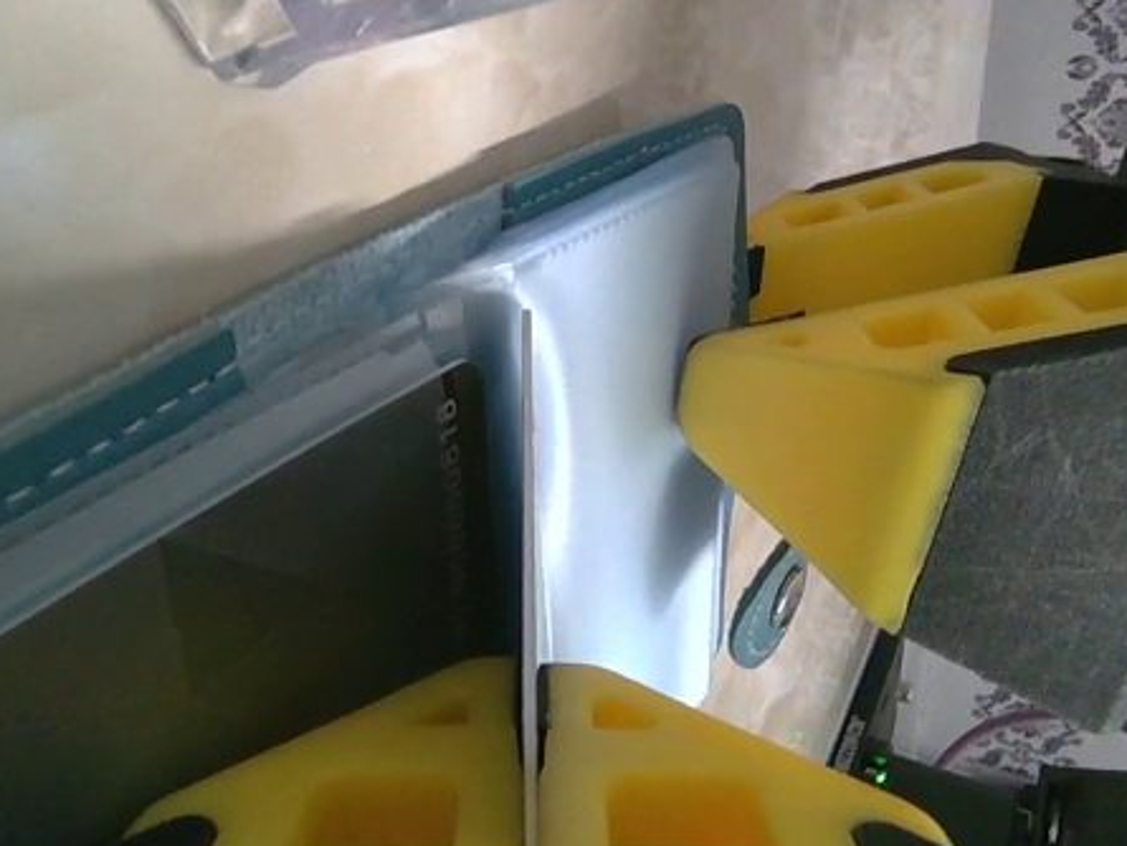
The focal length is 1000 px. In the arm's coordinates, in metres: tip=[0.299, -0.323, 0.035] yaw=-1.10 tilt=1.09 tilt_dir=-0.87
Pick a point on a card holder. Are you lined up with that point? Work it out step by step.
Card holder: pixel (606, 320)
Spot straight below the gripper: (397, 672)
Gap right in the picture ≈ 0.033 m
Gap up in the picture ≈ 0.032 m
Picture right, in the arm's axes = (cos(yaw), sin(yaw)) = (cos(-1.10), sin(-1.10)) = (0.454, -0.891)
Picture up, in the arm's axes = (-sin(yaw), cos(yaw)) = (0.891, 0.454)
Move = gap right * picture right + gap up * picture up = 0.033 * (0.454, -0.891) + 0.032 * (0.891, 0.454) = (0.043, -0.015) m
Goal = tip + move = (0.299, -0.323) + (0.043, -0.015) = (0.342, -0.338) m
Distance to move = sqrt(0.043^2 + (-0.015)^2) = 0.046 m
Lined up (within 0.02 m)? 0.046 >= 0.02, so no
